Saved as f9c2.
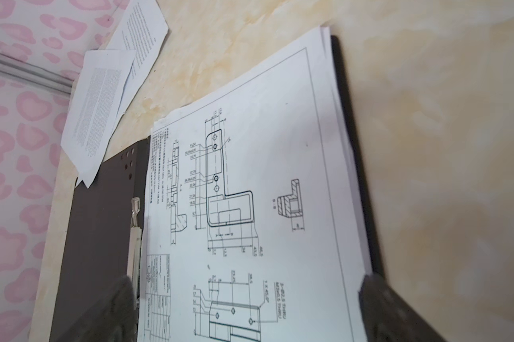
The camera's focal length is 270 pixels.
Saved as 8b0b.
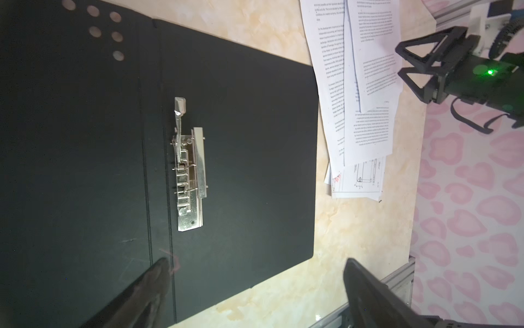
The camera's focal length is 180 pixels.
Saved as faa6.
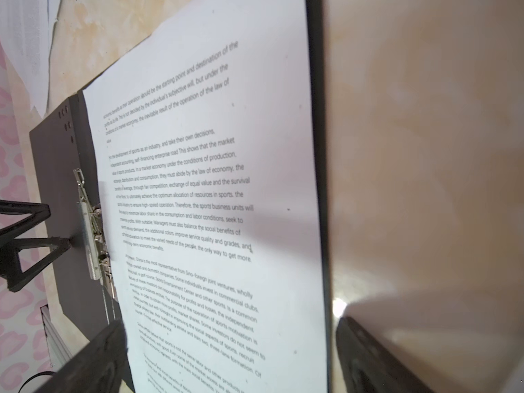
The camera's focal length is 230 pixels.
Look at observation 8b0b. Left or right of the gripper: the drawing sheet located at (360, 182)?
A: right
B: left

A

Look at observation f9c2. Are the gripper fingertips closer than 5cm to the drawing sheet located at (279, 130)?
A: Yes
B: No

B

